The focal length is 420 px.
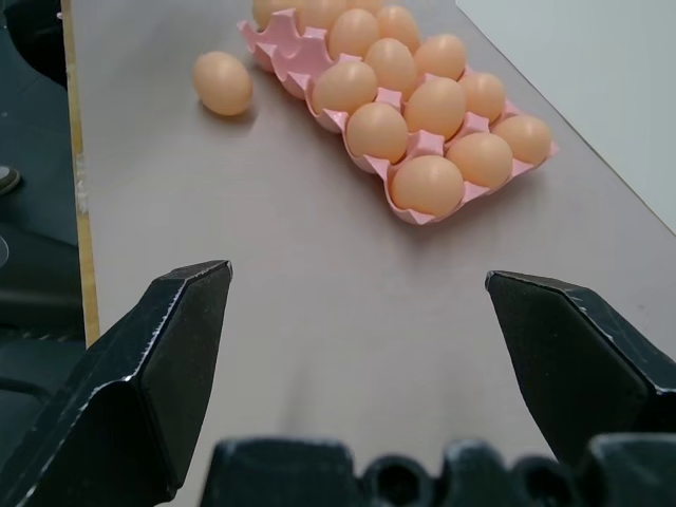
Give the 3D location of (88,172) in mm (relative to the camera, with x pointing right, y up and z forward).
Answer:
(-156, 51, 263)

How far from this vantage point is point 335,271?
0.238m

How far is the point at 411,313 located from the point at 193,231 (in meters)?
0.134

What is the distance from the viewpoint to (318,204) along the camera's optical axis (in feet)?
0.878

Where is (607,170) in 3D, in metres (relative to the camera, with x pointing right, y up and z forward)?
(0.213, 0.064, 0.320)

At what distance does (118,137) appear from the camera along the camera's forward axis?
0.931 ft

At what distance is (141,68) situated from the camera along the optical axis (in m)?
0.330

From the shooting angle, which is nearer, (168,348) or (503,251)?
(168,348)

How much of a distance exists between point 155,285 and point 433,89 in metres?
0.257

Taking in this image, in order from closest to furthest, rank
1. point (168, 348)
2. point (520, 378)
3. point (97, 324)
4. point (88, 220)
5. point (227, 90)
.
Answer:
point (168, 348) < point (520, 378) < point (97, 324) < point (88, 220) < point (227, 90)

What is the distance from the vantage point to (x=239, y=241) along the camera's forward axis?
0.243m

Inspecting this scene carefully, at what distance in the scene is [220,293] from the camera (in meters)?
0.092

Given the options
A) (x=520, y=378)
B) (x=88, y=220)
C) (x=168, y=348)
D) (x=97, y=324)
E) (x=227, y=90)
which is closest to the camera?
(x=168, y=348)

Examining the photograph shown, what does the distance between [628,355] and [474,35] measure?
44.7 cm

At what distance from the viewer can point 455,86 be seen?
280mm

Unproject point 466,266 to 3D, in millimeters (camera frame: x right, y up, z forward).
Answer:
(80, -9, 251)

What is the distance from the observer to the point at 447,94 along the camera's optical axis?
27.6 cm

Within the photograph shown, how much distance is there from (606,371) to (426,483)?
3.3cm

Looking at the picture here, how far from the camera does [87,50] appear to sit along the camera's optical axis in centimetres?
33.7

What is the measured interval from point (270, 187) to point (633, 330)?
0.230 m

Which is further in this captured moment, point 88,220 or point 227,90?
point 227,90

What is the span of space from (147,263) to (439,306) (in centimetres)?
16.4

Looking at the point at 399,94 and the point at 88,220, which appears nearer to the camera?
the point at 88,220
